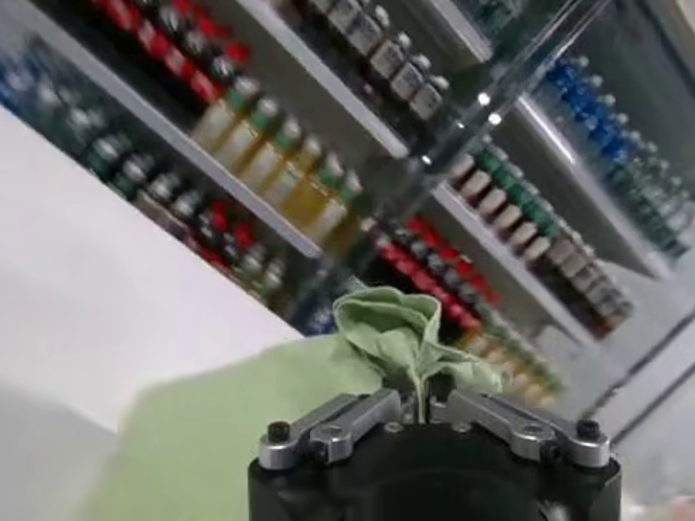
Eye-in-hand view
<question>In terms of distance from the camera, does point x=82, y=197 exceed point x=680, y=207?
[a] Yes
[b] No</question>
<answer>[b] No</answer>
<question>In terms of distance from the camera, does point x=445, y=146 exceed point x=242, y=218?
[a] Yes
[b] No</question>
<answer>[b] No</answer>
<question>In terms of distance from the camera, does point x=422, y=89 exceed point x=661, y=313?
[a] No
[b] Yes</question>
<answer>[a] No</answer>
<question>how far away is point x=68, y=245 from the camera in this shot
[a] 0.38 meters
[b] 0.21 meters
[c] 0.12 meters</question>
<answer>[a] 0.38 meters</answer>
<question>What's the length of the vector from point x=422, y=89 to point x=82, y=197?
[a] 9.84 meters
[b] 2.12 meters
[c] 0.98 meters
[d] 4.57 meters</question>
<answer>[c] 0.98 meters</answer>
